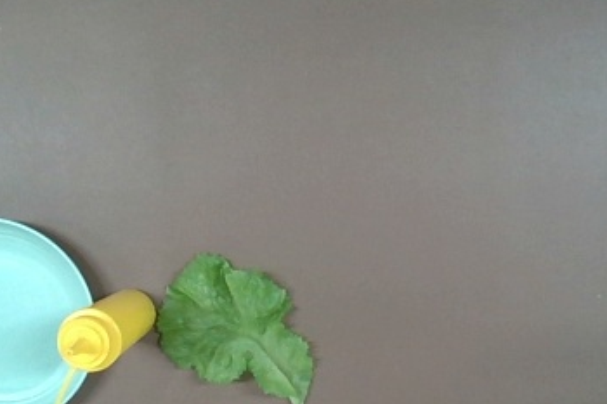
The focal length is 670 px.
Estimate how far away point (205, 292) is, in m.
0.62
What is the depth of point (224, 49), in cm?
59.8
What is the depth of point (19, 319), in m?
0.63
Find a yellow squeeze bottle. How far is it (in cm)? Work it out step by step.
Pixel: (99, 332)
Edge pixels: (57, 332), (99, 369)
Apparent size = √((99 - 57)² + (369 - 332)²) = 56 px
True size ≈ 4.0 cm
Distance from the camera = focal length · true size / apparent size = 670 · 4.0 / 56 = 47.9 cm
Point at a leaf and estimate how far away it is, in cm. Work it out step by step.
Pixel: (219, 323)
Edge pixels: (164, 301), (309, 350)
Apparent size = √((309 - 164)² + (350 - 301)²) = 153 px
True size ≈ 14.2 cm
Distance from the camera = focal length · true size / apparent size = 670 · 14.2 / 153 = 62.2 cm
